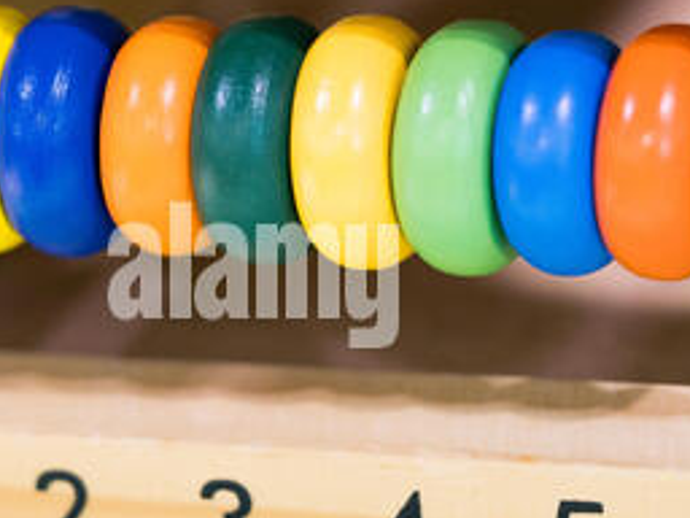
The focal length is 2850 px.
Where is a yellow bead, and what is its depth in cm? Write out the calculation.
Position in the image: (351, 141)
Opposite edges: (346, 265), (354, 17)
Size in pixels = sqrt((354 - 346)^2 + (265 - 17)^2) = 248 px
True size: about 2.5 cm
Depth = focal length * true size / size in pixels = 2850 * 2.5 / 248 = 28.7 cm
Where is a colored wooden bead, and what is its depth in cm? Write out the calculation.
Position in the image: (454, 147)
Opposite edges: (448, 273), (459, 22)
Size in pixels = sqrt((459 - 448)^2 + (273 - 22)^2) = 251 px
True size: about 2.5 cm
Depth = focal length * true size / size in pixels = 2850 * 2.5 / 251 = 28.4 cm
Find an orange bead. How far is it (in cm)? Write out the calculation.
Position in the image: (669, 152)
Opposite edges: (659, 279), (680, 25)
Size in pixels = sqrt((680 - 659)^2 + (279 - 25)^2) = 255 px
True size: about 2.5 cm
Depth = focal length * true size / size in pixels = 2850 * 2.5 / 255 = 27.9 cm
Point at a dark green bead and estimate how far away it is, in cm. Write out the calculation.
Position in the image: (249, 136)
Opposite edges: (241, 254), (260, 17)
Size in pixels = sqrt((260 - 241)^2 + (254 - 17)^2) = 238 px
True size: about 2.4 cm
Depth = focal length * true size / size in pixels = 2850 * 2.4 / 238 = 28.7 cm
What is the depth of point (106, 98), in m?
0.296
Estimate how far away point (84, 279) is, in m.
0.383
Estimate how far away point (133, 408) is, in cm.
31.7
